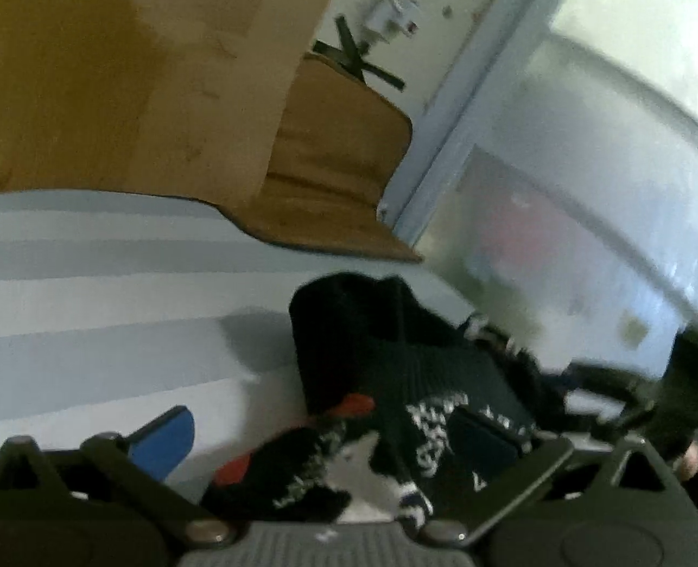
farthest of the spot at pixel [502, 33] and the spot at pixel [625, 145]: The spot at pixel [502, 33].
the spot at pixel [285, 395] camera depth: 29.0 cm.
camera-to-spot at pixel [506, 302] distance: 67.2 cm.
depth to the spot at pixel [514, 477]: 7.2 cm.
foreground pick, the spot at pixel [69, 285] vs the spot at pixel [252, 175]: The spot at pixel [69, 285].
